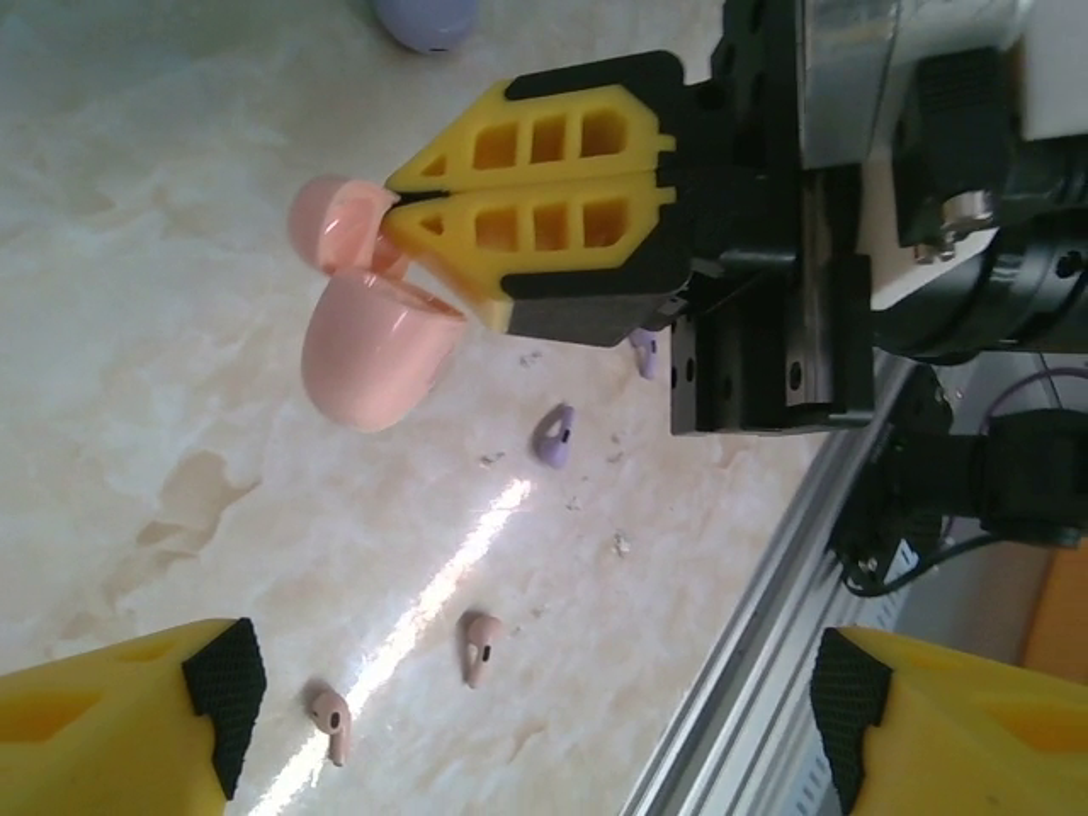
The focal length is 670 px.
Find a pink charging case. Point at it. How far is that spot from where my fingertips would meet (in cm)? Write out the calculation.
Where the fingertips would meet: pixel (538, 657), depth ≈ 9.4 cm
Pink charging case: pixel (379, 344), depth ≈ 13.1 cm
Ahead = object depth - fingertip depth = 13.1 - 9.4 = 3.7 cm
Right of the fingertips ≈ -3.1 cm
Down from the fingertips ≈ -4.8 cm
Straight-line distance = √(ahead² + right² + down²) = √(3.7² + (-3.1)² + (-4.8)²) = 6.8 cm
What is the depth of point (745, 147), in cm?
14.0
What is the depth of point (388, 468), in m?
0.289
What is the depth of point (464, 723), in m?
0.307
